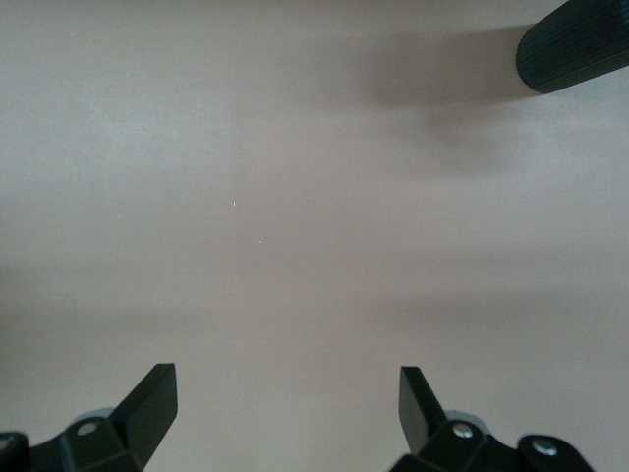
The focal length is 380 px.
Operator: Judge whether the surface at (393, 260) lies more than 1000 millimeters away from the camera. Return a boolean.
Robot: False
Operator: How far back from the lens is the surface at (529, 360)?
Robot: 588 millimeters
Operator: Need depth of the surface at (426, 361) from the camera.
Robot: 590 millimeters
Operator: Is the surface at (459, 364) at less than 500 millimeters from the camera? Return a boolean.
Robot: False
